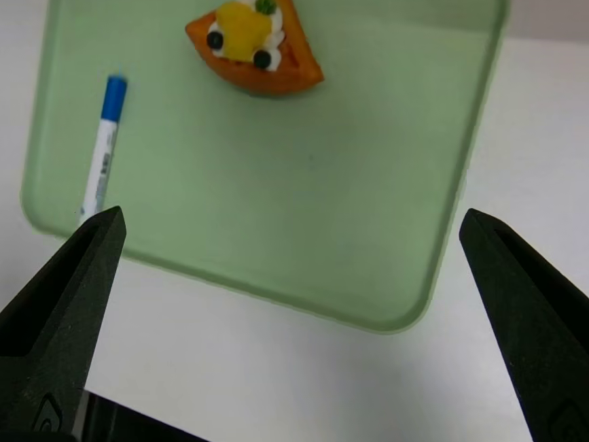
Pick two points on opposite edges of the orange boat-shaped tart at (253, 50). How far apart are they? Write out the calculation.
True span ≈ 7.2 cm
Opposite edges: (211, 68), (302, 30)
Span in pixels = √((302 - 211)² + (68 - 30)²) = 99 px
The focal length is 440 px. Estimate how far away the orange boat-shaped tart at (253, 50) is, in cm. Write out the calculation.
Distance from the camera = focal length · true span / span in pixels = 440 · 7.2 / 99 = 32.0 cm
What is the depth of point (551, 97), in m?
0.298
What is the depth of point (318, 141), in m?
0.346
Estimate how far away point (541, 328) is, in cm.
8.2
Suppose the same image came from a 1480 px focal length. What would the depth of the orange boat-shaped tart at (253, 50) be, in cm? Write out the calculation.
Distance from the camera = focal length · true span / span in pixels = 1480 · 7.2 / 99 = 107.6 cm
